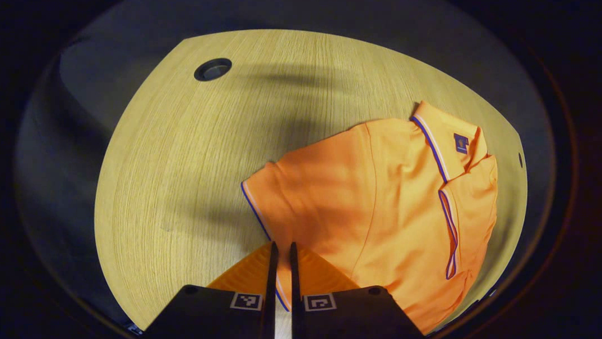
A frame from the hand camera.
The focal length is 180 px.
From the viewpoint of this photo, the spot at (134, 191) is 6 inches away.
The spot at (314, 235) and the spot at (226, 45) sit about 14 inches from each other.
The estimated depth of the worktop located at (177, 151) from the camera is 7 inches.
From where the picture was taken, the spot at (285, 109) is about 7 inches away.
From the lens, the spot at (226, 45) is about 9 inches away.
